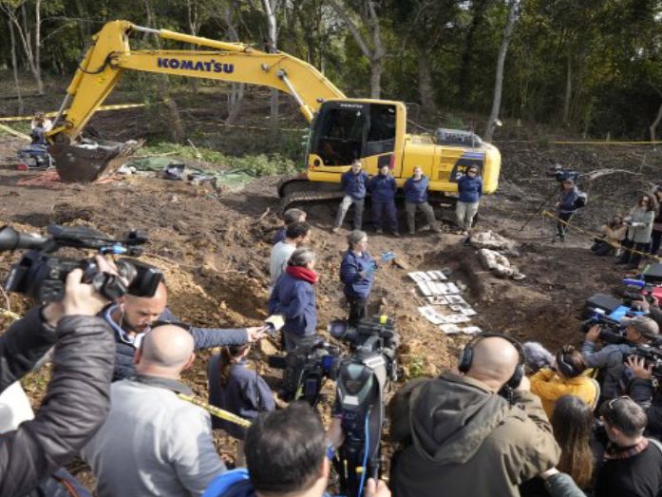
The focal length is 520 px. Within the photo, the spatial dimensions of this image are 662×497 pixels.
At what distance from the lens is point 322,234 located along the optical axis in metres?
9.15

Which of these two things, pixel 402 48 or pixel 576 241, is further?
pixel 402 48

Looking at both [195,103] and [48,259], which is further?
[195,103]

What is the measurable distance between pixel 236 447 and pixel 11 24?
31178 mm

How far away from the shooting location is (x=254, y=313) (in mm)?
6647

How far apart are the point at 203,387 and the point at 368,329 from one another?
2.58 meters

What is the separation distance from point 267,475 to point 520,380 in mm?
1410

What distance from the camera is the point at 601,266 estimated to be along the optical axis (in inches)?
312

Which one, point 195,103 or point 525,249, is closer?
point 525,249

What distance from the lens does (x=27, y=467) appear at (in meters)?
1.57

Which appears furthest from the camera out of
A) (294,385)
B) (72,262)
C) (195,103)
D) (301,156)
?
(195,103)

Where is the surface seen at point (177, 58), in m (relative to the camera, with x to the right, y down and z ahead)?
(-2.84, -3.62, 10.35)

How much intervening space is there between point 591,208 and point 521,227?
3055 millimetres

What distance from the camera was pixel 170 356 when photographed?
7.18 feet

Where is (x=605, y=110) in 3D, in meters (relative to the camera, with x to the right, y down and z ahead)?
(12.38, -6.21, 21.76)

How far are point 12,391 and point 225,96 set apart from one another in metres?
25.3

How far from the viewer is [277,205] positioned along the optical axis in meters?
10.3

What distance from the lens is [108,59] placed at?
10.6 m

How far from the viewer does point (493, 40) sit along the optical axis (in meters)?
22.1

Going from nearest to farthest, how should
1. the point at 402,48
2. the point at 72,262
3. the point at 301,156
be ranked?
the point at 72,262 → the point at 301,156 → the point at 402,48

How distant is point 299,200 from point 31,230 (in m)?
4.06

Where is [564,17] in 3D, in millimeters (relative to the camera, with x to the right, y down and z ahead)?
(9523, -9421, 19768)

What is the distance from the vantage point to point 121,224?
28.0 feet
